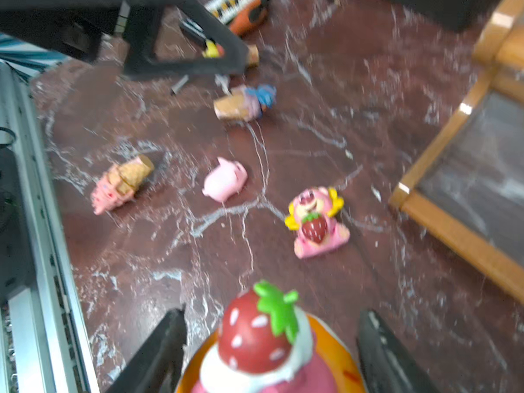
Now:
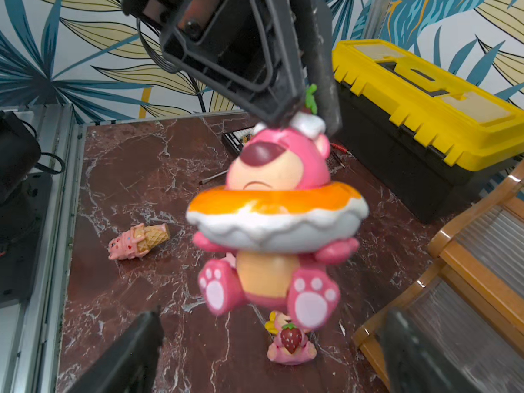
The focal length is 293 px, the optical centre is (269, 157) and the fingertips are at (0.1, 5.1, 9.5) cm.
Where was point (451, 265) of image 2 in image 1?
[510, 63]
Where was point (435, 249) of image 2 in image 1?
[487, 50]
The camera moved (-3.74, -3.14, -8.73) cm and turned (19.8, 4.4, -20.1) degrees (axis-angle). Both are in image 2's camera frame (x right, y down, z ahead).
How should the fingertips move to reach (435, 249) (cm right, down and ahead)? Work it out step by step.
Same point in image 1: (487, 50)
Lens distortion: small, but non-square pixels can throw off triangulation
Depth by eye ≈ 25.9 cm
Right of the camera ≈ 14.8 cm
Down from the camera ≈ 7.6 cm
Offset = (right, down, depth) - fingertips = (14.8, 7.6, 25.9) - (0.1, 5.1, 9.5) = (14.7, 2.5, 16.4) cm
Is that point where the fingertips would close? no
